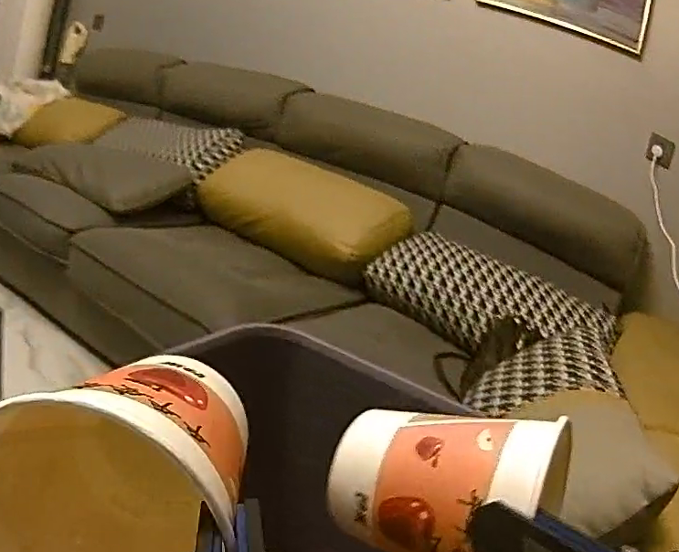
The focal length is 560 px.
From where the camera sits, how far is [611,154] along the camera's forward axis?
1.631 m

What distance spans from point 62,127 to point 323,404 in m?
2.158

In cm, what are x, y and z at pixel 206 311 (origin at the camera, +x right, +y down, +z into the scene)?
(-29.0, 7.5, 120.2)

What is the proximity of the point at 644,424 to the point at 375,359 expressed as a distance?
56.7cm

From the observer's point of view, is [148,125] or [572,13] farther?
[148,125]

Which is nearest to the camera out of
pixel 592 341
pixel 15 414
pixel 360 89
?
pixel 15 414

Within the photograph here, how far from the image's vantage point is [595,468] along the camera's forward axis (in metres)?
0.472

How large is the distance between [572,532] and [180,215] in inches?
68.33

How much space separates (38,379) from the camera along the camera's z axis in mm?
1316

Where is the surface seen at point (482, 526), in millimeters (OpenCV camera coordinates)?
(45, 71, 150)

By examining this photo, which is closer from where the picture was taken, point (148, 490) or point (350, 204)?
point (148, 490)

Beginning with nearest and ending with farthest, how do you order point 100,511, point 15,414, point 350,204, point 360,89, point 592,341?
point 15,414 → point 100,511 → point 592,341 → point 350,204 → point 360,89

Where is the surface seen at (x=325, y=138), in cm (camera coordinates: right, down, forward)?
(-3.4, -47.2, 187.5)

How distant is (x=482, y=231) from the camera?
5.511 feet

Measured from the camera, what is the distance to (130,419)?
0.099 m

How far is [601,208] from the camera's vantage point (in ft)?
5.057

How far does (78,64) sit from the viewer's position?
2559 mm

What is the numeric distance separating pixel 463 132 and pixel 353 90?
45.6 cm

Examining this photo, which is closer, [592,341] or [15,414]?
[15,414]

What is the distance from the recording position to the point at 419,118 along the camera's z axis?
6.327ft

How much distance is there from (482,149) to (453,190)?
174mm

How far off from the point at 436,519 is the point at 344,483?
4.1 centimetres

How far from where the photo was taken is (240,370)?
0.375 metres
